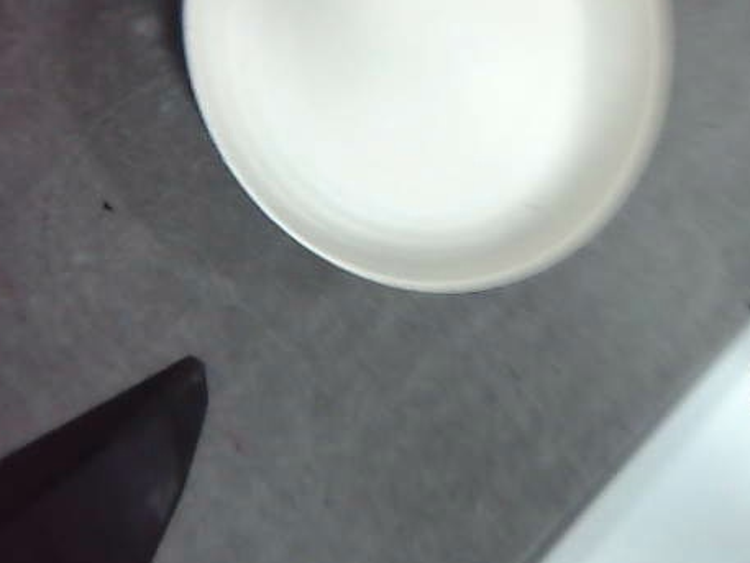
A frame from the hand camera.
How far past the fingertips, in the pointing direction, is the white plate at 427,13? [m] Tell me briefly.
About 0.228 meters along the axis.
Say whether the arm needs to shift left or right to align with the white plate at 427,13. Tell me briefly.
Left, judging by the image.
